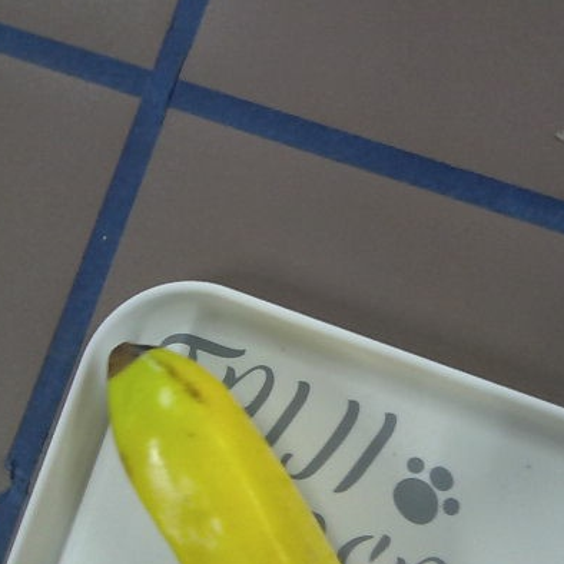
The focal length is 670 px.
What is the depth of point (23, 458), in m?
0.215
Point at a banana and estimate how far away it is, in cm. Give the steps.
Pixel: (236, 523)
Edge pixels: (161, 535), (280, 464)
Apparent span = sqrt((280 - 161)^2 + (535 - 464)^2) = 139 px
Physical span: about 3.7 cm
Distance from the camera = focal length * physical span / apparent span = 670 * 3.7 / 139 = 17.8 cm
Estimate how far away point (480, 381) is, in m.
0.196
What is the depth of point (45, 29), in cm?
22.5
